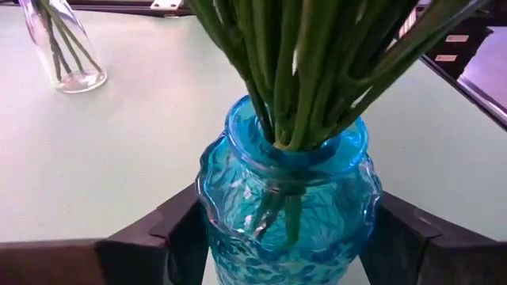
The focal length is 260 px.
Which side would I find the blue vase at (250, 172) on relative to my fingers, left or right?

Going by the photo, left.

